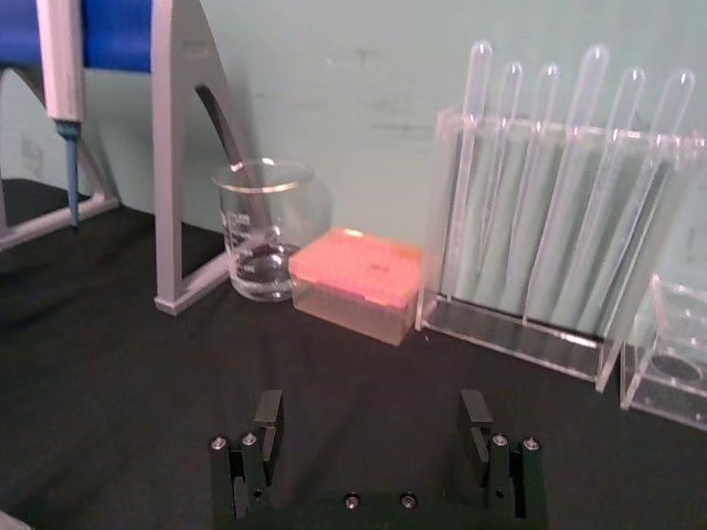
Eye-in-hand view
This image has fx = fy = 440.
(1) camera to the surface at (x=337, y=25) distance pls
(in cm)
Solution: I'd say 37.1 cm.
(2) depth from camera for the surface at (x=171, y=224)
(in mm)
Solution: Around 377 mm.
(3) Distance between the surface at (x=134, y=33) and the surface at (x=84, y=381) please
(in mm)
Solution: Somewhere around 282 mm.
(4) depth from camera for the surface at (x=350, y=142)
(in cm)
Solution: It's roughly 41.5 cm from the lens.
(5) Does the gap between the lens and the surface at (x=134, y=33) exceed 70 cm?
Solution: no
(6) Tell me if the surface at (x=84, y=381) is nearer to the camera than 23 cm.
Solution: no
